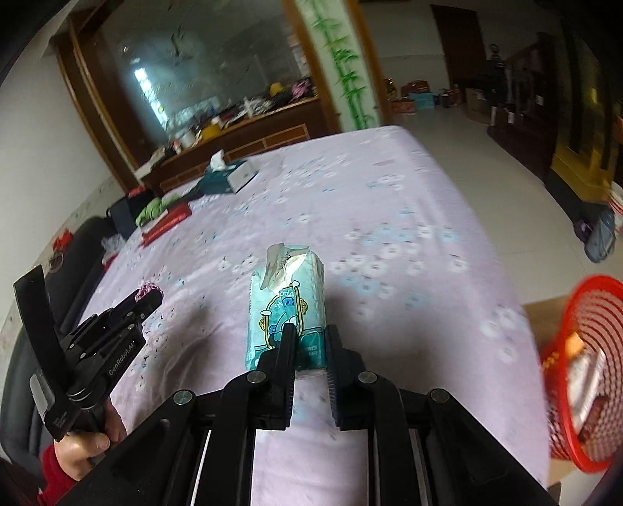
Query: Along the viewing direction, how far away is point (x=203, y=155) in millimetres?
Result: Maybe 1060 millimetres.
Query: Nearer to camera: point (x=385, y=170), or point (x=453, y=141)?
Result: Point (x=385, y=170) is the nearer one.
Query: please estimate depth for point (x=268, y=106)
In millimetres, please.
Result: The depth is 886 millimetres.
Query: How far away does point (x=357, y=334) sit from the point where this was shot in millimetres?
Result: About 215 millimetres from the camera.
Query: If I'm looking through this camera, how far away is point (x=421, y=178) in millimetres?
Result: Around 350 millimetres.
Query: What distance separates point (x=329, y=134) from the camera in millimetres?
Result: Roughly 1001 millimetres.
